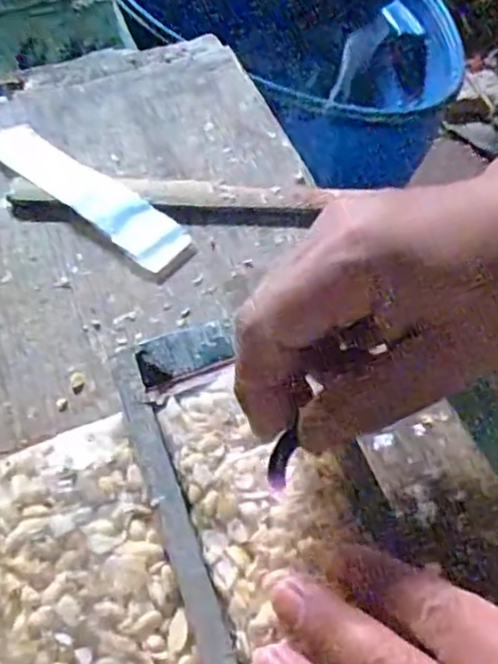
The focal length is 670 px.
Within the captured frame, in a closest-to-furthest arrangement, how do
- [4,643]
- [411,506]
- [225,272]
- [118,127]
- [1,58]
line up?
[4,643], [411,506], [225,272], [118,127], [1,58]

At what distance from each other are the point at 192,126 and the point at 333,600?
31.1 cm

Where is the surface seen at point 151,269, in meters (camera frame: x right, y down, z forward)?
(-0.054, -0.035, 0.370)

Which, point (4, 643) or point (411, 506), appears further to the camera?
point (411, 506)

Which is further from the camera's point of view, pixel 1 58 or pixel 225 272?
pixel 1 58

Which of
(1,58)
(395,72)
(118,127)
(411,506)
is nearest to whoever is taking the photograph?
(411,506)

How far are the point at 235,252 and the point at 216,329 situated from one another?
3.26 inches

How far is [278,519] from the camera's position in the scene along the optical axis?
10.11 inches

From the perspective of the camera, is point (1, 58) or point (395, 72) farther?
point (395, 72)

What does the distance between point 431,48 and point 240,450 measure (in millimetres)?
995

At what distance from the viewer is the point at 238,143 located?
16.77 inches

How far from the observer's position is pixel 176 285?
364 mm

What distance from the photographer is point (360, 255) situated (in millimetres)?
212

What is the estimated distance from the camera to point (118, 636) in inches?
9.37

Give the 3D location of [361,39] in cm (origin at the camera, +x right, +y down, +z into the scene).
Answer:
(17.5, -45.5, 104.0)

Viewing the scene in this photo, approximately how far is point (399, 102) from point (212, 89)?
2.483ft

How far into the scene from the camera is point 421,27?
1.054 m

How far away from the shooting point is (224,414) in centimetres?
28.2

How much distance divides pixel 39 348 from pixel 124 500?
11.4cm

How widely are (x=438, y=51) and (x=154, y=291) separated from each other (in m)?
0.918

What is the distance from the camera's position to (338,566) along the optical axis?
0.241 m

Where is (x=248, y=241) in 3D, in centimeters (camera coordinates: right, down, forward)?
(-0.1, -5.2, 38.1)

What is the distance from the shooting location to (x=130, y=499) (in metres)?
0.268
